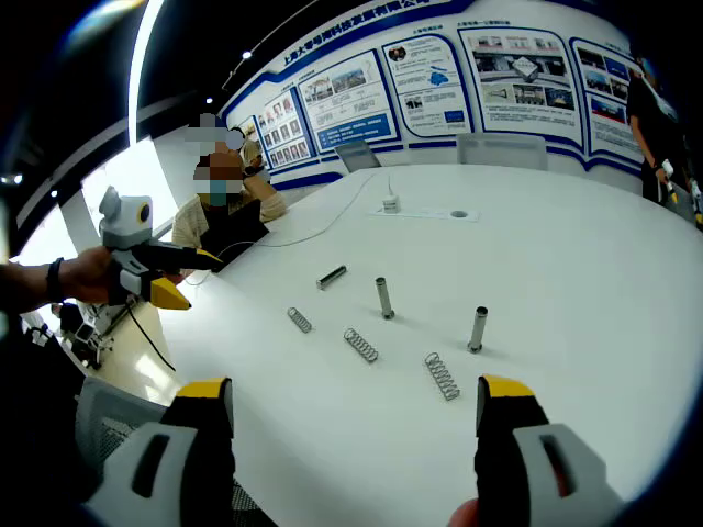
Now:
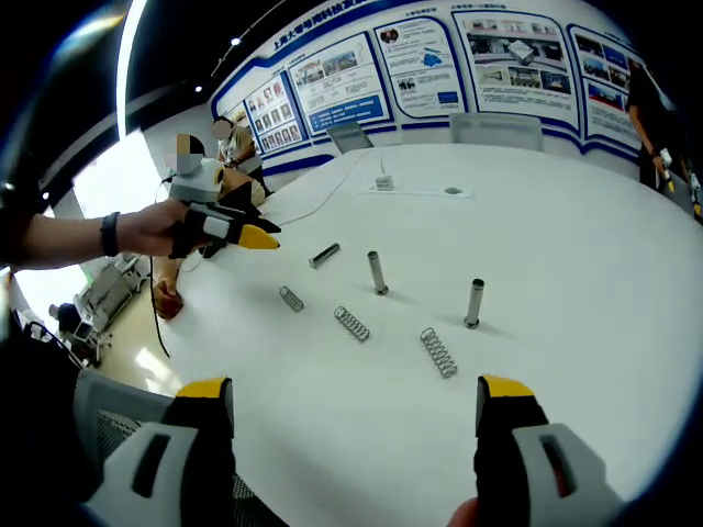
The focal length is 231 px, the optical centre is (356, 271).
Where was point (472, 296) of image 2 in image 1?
[476, 323]
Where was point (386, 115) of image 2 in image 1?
[393, 134]
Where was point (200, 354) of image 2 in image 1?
[207, 368]
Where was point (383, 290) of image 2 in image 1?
[390, 314]
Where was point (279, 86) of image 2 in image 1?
[289, 102]
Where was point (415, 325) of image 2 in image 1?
[420, 349]
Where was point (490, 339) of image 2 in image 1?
[493, 363]
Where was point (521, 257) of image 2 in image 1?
[524, 281]
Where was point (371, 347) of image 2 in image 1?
[378, 369]
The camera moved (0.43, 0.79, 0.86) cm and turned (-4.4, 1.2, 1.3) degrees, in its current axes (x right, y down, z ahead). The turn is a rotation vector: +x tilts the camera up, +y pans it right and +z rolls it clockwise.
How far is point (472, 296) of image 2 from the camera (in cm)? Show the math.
Match in image 1: (476, 323)
Lens distortion: too large to triangulate
Depth by eye ≈ 18.9 cm
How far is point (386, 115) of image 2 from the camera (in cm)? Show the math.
Match in image 1: (393, 134)
Lens distortion: too large to triangulate
Depth by eye ≈ 192.5 cm
